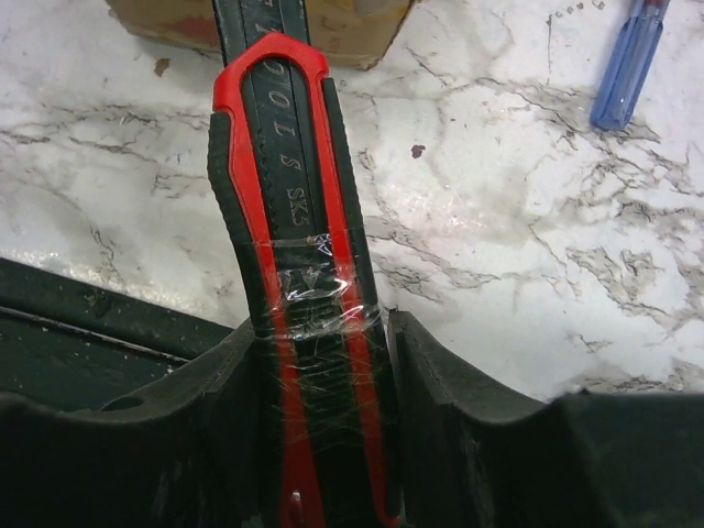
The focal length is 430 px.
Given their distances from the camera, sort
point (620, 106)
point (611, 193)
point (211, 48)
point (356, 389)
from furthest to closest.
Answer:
point (611, 193)
point (620, 106)
point (211, 48)
point (356, 389)

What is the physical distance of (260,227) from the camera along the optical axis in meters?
0.095

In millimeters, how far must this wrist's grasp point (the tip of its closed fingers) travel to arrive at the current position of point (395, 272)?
128

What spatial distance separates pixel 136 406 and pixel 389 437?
0.054m

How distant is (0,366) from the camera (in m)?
0.245

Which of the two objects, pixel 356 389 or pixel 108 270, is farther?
pixel 108 270

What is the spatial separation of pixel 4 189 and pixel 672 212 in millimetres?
421

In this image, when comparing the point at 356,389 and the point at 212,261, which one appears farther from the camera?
the point at 212,261

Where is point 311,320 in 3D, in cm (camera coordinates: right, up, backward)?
(-1.0, -1.2, -10.1)

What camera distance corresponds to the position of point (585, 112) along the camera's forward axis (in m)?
0.282

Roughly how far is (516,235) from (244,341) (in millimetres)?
221

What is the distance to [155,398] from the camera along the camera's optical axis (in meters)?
0.074

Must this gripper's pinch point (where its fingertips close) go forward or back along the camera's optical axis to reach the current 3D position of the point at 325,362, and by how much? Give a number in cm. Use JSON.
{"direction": "back", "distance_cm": 4.8}

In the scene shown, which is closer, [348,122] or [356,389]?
[356,389]

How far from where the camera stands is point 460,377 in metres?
0.087

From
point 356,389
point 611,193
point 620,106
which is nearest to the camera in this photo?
point 356,389

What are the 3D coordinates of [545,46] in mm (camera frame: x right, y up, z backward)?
(122, 142, -275)

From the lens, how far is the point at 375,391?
8.0cm

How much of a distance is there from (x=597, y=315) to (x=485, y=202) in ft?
0.369

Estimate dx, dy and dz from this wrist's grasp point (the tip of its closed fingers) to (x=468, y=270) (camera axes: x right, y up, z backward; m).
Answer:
(0.079, 0.018, -0.130)

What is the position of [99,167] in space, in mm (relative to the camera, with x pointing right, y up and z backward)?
(-146, 57, -244)

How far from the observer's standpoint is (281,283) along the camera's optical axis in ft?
0.320

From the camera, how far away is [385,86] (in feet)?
0.863

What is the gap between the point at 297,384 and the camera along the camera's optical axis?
0.085m

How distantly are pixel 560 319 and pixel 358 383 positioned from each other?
248 millimetres

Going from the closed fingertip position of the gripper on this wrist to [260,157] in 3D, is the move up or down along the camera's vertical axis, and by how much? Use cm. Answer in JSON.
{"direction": "up", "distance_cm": 4.4}

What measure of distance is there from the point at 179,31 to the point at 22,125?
0.348 feet
